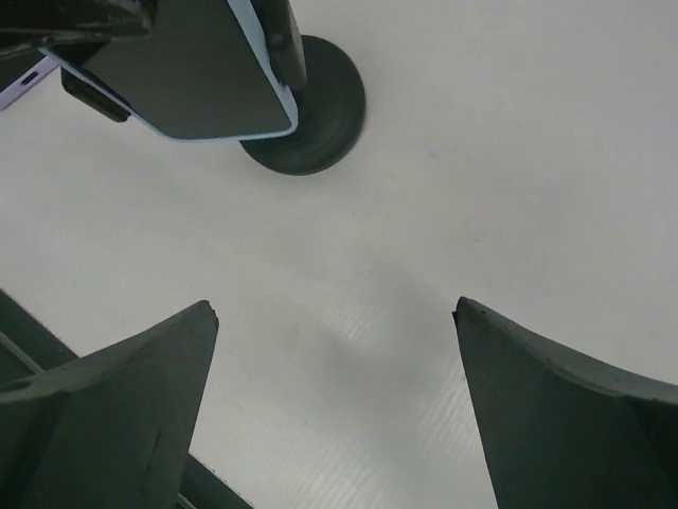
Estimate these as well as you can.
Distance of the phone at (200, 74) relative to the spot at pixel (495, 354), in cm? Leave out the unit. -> 15.4
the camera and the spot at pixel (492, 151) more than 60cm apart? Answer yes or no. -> no
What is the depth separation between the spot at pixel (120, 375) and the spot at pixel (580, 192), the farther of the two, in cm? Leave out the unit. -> 22.2
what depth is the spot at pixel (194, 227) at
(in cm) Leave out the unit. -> 34.8
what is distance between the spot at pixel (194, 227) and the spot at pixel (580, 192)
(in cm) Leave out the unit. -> 30.6
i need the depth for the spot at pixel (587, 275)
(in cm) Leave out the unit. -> 29.6
